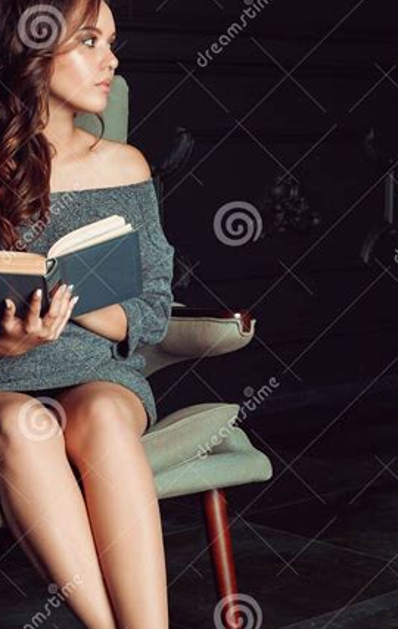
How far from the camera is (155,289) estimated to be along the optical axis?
2.34 metres

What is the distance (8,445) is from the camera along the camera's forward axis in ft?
6.42

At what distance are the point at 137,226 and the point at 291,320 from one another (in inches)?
75.3

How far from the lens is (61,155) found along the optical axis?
2339 millimetres

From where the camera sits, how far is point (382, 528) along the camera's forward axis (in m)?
3.20

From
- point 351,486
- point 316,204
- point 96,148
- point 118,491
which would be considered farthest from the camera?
point 316,204

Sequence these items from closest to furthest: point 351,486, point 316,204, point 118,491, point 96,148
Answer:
point 118,491 → point 96,148 → point 351,486 → point 316,204

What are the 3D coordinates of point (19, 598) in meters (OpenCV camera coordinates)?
(-0.35, 0.55, 2.69)

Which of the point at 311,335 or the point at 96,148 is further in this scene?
the point at 311,335

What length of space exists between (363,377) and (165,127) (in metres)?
1.14

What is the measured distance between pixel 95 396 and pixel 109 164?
0.52m

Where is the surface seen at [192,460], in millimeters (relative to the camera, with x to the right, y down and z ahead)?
(-11, 234, 2236)

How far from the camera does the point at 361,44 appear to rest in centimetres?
434

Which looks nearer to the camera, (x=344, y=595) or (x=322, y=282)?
(x=344, y=595)

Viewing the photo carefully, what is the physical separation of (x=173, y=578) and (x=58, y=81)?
110 centimetres

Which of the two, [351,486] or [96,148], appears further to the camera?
[351,486]

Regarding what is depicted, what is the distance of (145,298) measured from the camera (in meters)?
2.33

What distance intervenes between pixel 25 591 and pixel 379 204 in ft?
7.14

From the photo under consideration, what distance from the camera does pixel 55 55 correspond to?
87.9 inches

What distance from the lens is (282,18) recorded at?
4.08 m

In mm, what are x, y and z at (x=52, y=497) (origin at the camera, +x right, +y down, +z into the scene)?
(-204, 254, 1931)

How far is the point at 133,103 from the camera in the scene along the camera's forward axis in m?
3.77

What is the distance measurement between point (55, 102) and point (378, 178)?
233 centimetres
